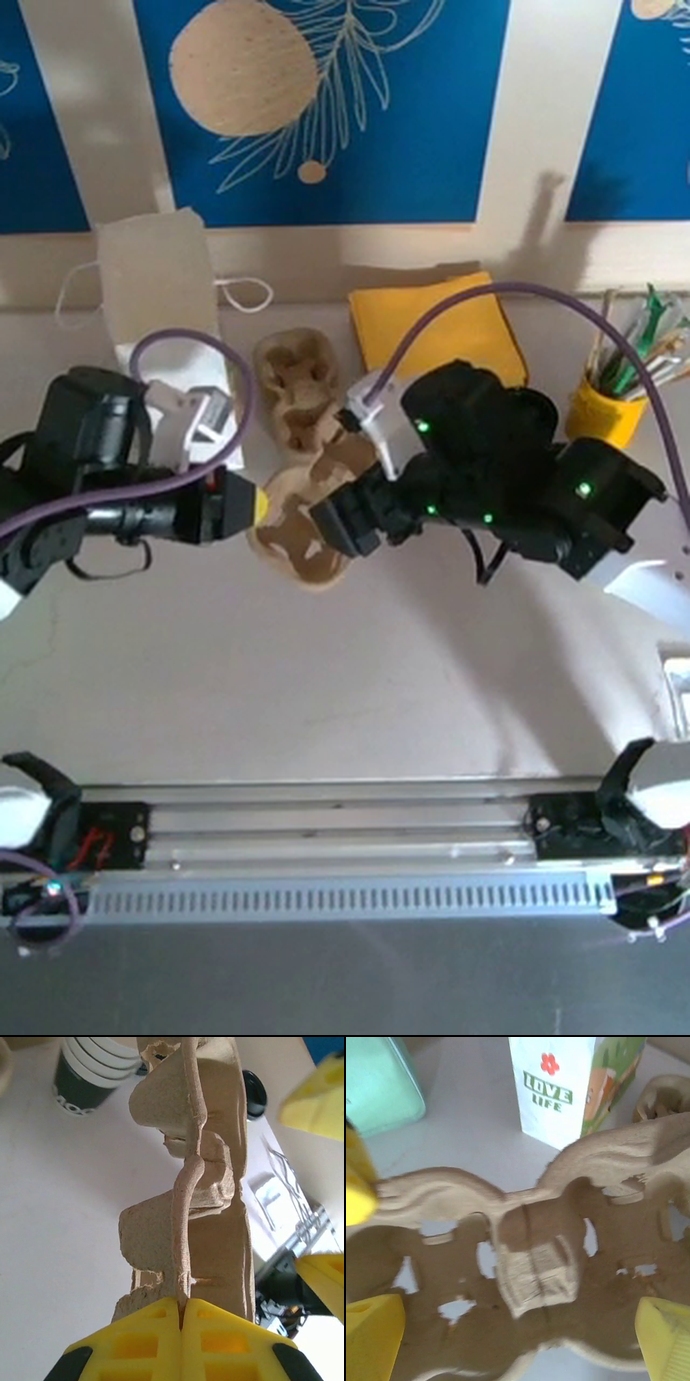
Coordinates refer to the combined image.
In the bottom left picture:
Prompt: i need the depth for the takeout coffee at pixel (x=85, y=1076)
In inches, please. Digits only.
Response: 12.6

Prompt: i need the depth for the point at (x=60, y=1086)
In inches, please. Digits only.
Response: 14.2

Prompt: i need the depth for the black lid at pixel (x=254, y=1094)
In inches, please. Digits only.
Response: 18.2

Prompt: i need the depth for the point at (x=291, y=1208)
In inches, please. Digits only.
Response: 26.0

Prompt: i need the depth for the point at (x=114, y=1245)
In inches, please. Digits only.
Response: 15.6

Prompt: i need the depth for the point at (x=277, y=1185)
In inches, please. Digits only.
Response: 25.6

